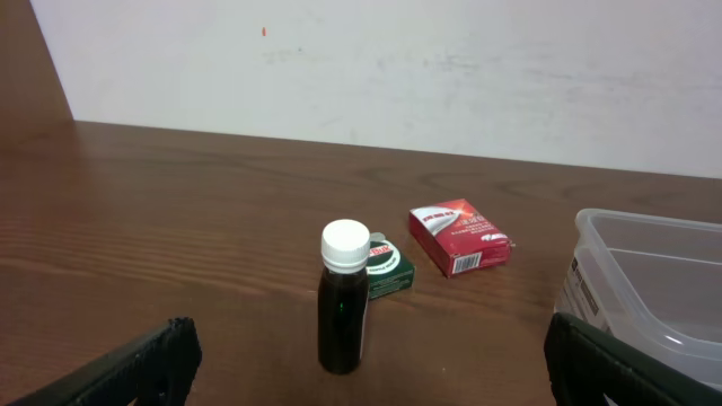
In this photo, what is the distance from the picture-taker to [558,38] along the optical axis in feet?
1.65

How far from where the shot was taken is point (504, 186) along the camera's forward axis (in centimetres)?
52.3

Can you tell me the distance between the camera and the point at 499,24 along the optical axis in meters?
0.50

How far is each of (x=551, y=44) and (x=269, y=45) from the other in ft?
1.33

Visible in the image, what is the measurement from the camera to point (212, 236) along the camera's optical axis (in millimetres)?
388

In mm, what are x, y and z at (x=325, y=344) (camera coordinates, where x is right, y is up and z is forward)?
(-25, -95, 247)

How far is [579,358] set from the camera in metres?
0.08

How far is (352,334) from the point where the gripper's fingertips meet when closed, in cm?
15.2

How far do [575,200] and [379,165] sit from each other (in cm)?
28.0

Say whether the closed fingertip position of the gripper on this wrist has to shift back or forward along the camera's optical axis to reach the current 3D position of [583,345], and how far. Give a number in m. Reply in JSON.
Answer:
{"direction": "back", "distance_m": 0.017}

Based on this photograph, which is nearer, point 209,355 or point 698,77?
point 209,355

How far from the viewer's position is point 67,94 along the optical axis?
2.004 feet

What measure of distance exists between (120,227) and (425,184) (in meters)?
0.38

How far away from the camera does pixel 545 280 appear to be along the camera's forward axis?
0.36 m

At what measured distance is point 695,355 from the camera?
0.19 metres

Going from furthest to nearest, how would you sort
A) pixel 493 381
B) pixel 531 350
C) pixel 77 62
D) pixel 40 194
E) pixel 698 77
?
pixel 77 62 > pixel 698 77 > pixel 40 194 > pixel 531 350 > pixel 493 381

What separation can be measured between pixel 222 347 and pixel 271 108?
41.6 centimetres

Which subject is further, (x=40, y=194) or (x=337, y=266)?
(x=40, y=194)

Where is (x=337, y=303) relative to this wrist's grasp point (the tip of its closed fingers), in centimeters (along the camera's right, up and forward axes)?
(-1.4, -2.7, 12.8)

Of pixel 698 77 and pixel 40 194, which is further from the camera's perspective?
pixel 698 77

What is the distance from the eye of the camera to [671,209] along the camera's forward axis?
19.67 inches

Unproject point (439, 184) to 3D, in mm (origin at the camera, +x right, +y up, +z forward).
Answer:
(108, 27, 518)

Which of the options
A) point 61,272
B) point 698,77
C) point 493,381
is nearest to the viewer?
point 493,381

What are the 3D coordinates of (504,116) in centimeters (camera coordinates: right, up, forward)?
(22.0, 13.5, 56.8)

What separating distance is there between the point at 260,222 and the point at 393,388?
0.24m

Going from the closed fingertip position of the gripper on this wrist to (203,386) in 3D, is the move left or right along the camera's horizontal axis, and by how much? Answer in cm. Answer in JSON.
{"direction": "left", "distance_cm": 10.8}

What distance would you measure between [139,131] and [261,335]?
0.49 metres
